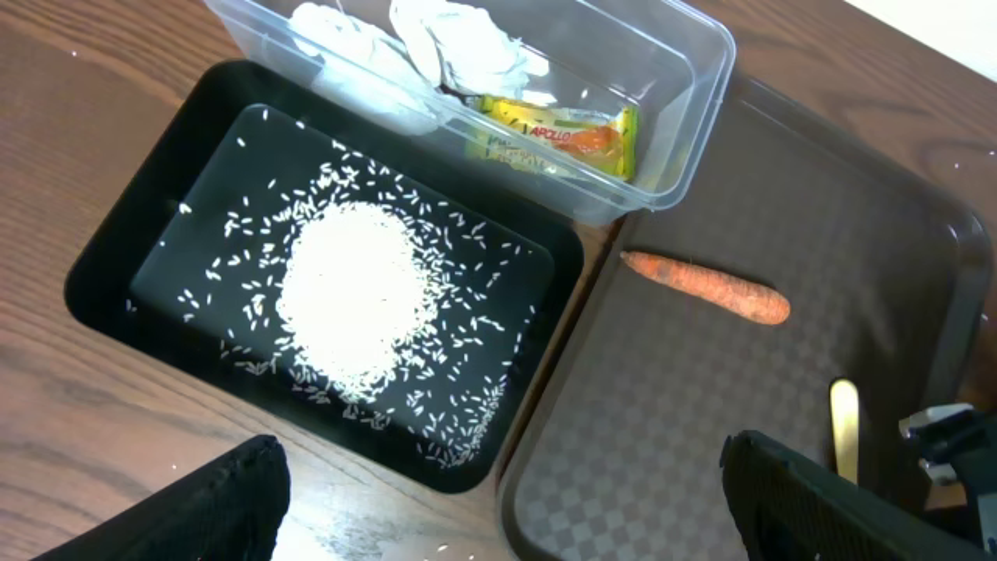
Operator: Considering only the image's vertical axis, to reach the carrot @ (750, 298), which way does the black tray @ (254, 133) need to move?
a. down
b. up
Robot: a. down
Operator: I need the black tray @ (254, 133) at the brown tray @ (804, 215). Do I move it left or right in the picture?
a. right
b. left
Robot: a. right
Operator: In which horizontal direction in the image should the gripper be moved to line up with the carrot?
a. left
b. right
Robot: b. right
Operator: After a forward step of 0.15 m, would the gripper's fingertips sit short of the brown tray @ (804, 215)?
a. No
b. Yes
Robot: b. Yes
